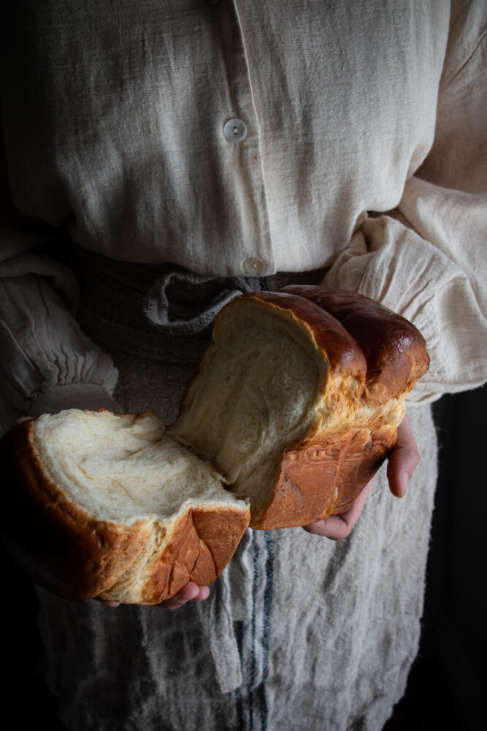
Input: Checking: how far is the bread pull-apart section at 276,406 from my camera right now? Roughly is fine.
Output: That's 0.45 metres.
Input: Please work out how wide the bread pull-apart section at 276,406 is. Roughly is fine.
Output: roughly 0.11 metres
